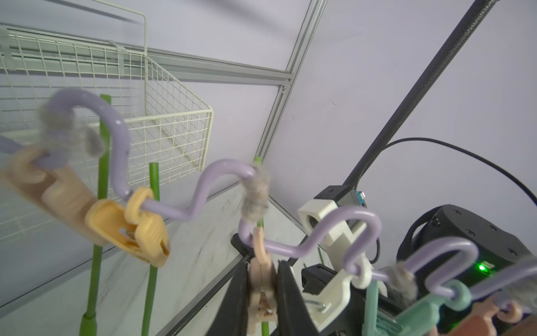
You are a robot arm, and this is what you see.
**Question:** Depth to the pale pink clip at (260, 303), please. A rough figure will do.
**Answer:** 3 inches

